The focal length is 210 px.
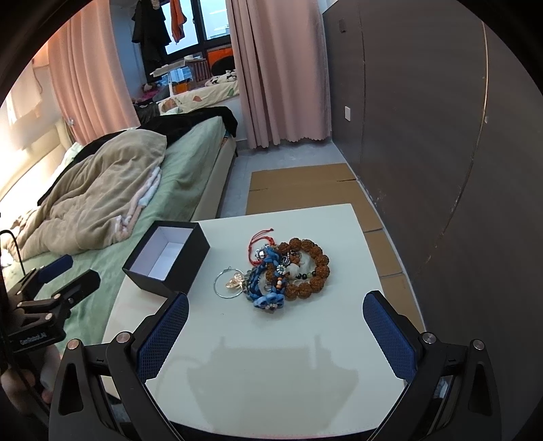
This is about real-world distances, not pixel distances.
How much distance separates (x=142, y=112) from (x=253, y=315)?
6.722ft

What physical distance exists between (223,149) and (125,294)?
1.08m

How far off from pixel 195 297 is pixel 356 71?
1.24 meters

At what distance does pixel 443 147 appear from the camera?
40.7 centimetres

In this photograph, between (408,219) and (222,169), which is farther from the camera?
(222,169)

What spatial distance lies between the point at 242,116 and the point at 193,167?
0.97m

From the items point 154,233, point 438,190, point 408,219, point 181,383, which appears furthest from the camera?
point 408,219

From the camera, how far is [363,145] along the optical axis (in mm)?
1018

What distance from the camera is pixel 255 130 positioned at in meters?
1.51

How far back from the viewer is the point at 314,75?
117.4cm

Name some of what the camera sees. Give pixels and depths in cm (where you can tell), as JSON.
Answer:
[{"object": "red cord", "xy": [257, 238]}, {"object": "gold charm", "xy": [231, 284], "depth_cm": 28.8}, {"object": "brown bead bracelet", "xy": [311, 268]}]

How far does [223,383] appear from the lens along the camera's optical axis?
0.19 m

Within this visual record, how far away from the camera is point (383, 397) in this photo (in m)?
0.15

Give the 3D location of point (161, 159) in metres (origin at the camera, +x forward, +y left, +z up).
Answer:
(0.683, 0.433, 0.285)

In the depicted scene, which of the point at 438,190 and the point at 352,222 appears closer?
the point at 352,222

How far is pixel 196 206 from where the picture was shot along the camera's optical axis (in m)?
0.76

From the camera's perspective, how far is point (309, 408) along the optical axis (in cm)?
16.3

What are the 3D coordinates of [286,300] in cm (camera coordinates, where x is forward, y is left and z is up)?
(26.5, -1.6, -8.8)
